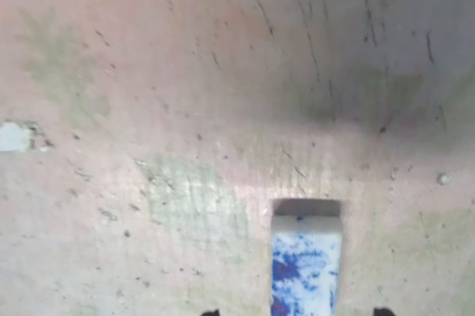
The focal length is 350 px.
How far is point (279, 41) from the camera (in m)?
0.11
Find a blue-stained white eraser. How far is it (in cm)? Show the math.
Pixel: (306, 236)
Opposite edges: (272, 265), (339, 266)
Size in the image = sqrt((339 - 272)^2 + (266 - 265)^2) = 67 px
Real size: about 2.4 cm
Depth = focal length * real size / size in the image = 350 * 2.4 / 67 = 12.5 cm
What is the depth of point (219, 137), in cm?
11.8
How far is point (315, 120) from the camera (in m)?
0.12
